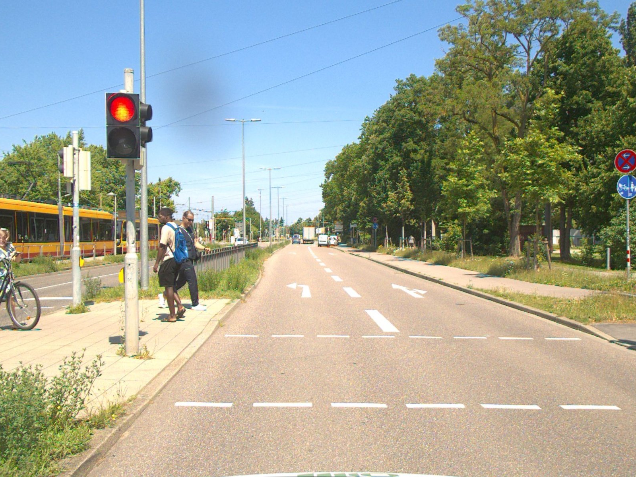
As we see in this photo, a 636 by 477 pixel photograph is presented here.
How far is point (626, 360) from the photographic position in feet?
26.6

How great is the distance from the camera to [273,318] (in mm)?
11764

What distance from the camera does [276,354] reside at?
8.24 m

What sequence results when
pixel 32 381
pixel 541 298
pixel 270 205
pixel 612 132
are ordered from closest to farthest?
pixel 32 381
pixel 541 298
pixel 612 132
pixel 270 205

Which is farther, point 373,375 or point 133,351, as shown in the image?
point 133,351

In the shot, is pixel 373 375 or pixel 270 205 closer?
pixel 373 375

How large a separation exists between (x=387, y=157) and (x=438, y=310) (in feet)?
155

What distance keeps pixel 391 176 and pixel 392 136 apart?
12.6 ft

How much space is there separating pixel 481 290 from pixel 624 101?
19353mm

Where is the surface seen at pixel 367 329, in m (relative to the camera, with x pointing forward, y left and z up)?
(10.51, -0.82, -1.42)

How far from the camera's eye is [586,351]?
8737 millimetres

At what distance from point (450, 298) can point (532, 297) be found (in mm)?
2038

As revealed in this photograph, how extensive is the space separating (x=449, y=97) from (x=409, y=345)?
32.0 meters

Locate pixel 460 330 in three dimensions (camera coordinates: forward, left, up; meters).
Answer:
(10.42, -2.30, -1.42)

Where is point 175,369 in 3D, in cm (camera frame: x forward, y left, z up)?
(714, 159, -139)

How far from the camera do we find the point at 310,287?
1919 cm

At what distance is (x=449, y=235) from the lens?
165 ft

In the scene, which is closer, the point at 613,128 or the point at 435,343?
the point at 435,343

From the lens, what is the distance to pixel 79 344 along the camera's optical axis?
8.47 meters

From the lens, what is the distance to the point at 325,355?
8232 mm

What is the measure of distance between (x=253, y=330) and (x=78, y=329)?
268 centimetres

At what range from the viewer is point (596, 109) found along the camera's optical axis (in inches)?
1424

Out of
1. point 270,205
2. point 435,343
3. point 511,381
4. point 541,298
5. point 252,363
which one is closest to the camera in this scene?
point 511,381
